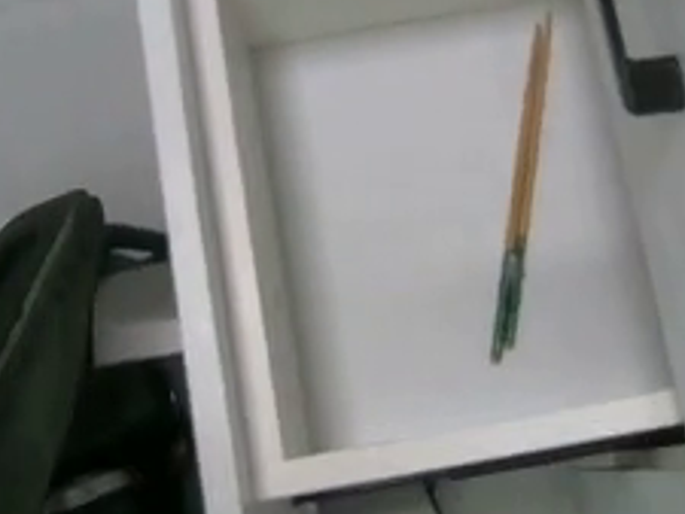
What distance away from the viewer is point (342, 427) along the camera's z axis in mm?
653

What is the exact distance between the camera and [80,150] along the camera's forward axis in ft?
3.791

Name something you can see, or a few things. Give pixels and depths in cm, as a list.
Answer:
- open drawer (220, 165): 56.0 cm

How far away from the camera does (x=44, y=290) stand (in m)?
0.107

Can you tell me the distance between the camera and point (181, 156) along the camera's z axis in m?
0.527

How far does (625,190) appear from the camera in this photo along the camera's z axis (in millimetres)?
663

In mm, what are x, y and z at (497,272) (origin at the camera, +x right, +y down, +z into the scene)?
(104, 9, 663)

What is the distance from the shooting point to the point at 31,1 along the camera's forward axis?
3.936ft

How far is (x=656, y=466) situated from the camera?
56.4cm

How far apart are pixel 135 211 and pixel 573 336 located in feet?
2.055

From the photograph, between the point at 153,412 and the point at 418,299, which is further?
the point at 153,412

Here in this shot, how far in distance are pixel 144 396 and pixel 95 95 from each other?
1.443 ft

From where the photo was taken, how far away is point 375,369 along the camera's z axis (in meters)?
0.658

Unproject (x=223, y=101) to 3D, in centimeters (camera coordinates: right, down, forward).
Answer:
(-6.7, -8.9, 57.2)

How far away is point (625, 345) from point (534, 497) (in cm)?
46.7

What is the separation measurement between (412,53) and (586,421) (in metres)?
0.303
